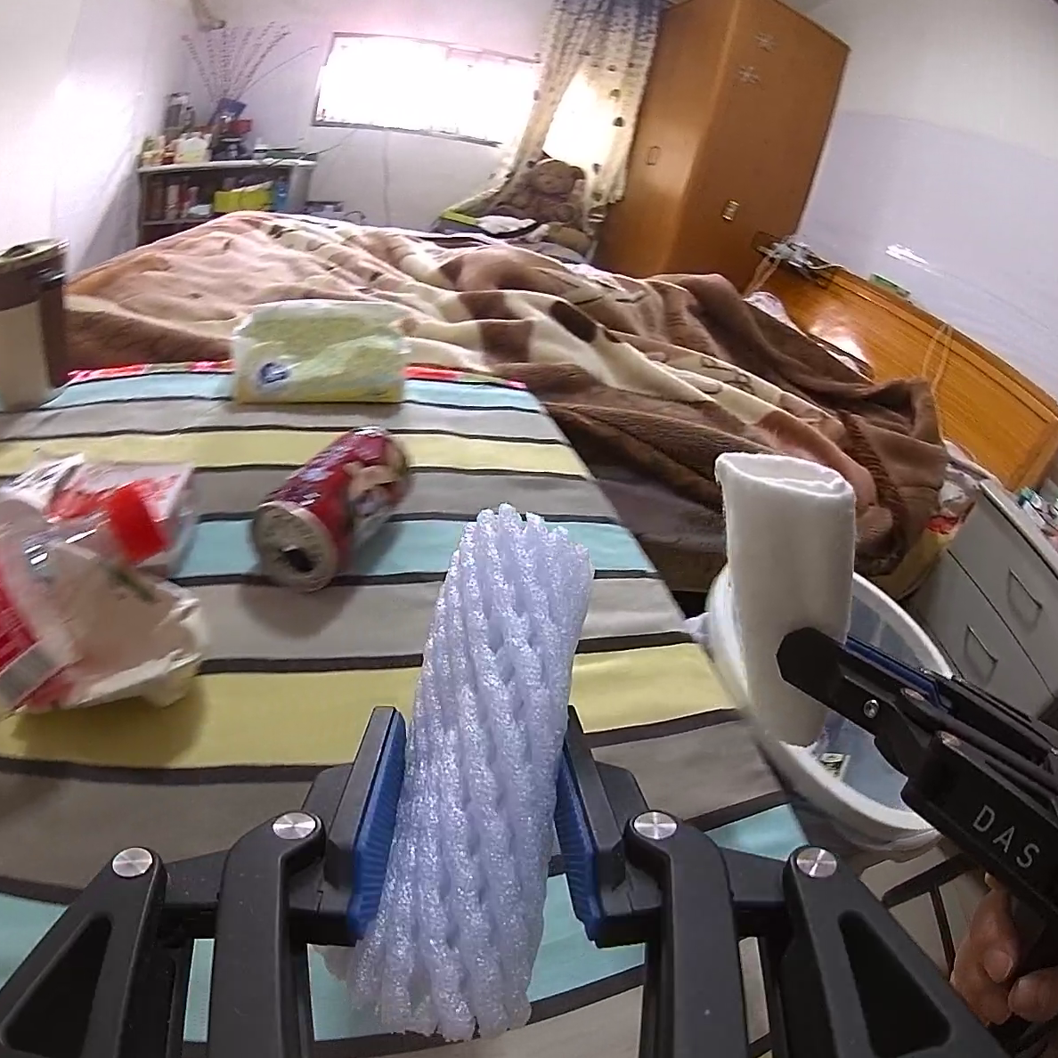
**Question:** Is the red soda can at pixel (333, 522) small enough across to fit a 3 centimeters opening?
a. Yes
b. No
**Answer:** b

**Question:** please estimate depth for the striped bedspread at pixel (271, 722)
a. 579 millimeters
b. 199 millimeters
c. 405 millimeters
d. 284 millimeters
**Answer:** b

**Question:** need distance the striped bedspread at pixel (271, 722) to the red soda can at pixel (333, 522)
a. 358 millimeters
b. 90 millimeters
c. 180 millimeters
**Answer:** b

